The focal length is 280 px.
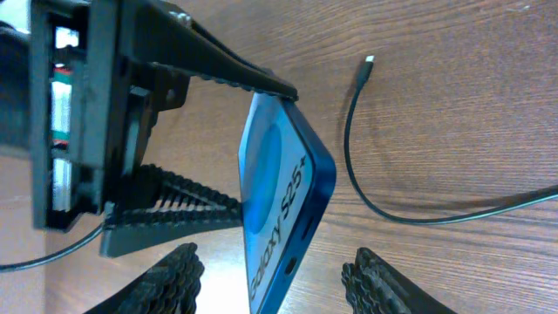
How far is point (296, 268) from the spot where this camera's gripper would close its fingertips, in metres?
0.008

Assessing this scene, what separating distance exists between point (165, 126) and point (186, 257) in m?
0.387

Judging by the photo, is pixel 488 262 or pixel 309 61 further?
pixel 309 61

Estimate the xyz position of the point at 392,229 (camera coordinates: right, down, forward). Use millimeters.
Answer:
(100, 63, 242)

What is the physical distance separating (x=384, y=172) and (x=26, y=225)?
825 mm

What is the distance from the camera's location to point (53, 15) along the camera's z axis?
9.5cm

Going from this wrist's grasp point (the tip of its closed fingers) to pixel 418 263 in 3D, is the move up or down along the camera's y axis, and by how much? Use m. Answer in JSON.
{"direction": "down", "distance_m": 0.054}

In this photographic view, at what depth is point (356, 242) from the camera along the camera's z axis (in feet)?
0.854

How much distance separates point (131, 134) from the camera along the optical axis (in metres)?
0.158

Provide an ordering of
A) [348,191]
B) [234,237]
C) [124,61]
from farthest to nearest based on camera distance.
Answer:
[234,237] > [348,191] > [124,61]

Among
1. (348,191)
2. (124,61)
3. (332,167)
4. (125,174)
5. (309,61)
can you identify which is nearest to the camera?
(332,167)

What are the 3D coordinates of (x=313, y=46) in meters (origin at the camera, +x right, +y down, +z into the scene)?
(0.038, -0.114, 0.294)

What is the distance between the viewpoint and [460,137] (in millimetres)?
217

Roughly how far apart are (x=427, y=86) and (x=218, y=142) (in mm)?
245

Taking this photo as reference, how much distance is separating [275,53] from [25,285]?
806mm

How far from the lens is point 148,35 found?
0.331 feet

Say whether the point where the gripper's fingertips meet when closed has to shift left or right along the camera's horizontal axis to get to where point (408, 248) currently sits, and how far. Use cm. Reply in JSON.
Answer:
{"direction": "right", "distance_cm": 11.0}

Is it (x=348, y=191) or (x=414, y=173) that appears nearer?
(x=414, y=173)

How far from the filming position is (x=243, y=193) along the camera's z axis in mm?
176

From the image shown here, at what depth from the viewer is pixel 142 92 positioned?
156 millimetres

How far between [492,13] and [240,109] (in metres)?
0.253

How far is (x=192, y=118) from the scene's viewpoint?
399mm

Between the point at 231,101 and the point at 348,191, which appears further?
the point at 231,101

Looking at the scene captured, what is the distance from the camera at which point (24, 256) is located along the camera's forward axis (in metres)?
0.666

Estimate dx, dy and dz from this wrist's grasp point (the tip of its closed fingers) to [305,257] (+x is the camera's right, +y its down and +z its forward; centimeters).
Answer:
(3.0, 6.9, 19.5)

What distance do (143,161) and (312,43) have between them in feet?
1.089

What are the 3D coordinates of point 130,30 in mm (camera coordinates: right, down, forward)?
(-51, -44, 98)
